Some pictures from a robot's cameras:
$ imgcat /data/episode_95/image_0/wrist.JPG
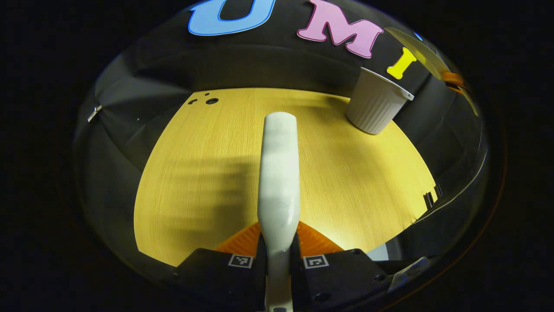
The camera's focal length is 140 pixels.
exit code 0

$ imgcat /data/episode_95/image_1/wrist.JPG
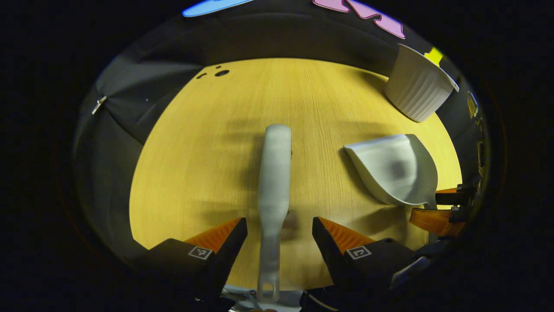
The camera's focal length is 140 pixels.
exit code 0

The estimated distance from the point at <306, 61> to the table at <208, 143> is 42.0cm.
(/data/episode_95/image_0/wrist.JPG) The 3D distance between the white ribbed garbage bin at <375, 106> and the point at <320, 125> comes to 19.3cm.
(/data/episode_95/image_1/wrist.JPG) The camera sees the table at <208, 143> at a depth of 20.8cm.
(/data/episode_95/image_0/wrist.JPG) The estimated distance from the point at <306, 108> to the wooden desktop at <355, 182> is 30.2cm.
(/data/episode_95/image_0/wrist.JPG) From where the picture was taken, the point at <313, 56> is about 37.9cm away.
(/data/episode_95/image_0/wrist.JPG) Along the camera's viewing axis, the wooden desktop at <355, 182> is 26.5cm out.
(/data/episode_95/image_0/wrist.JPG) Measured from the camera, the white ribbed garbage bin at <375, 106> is 30.3cm away.
